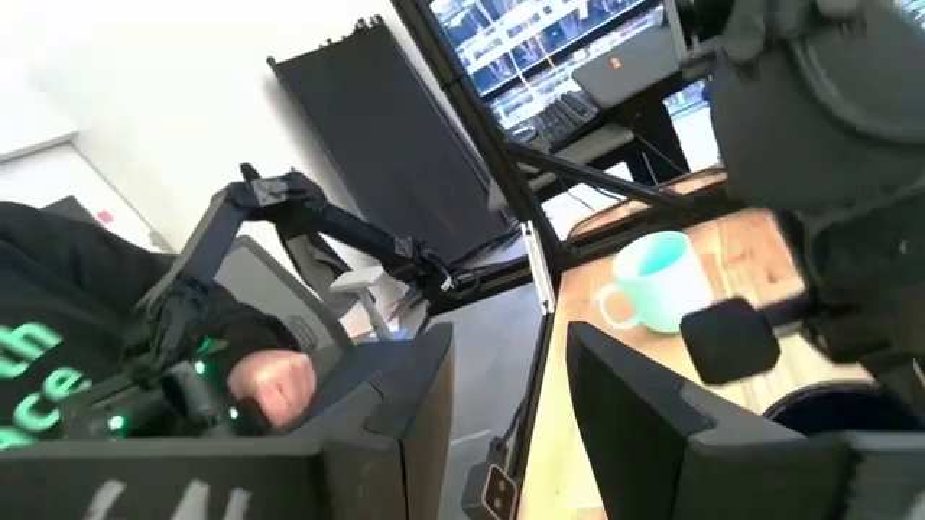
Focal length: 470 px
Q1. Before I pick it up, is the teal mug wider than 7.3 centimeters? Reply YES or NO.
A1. YES

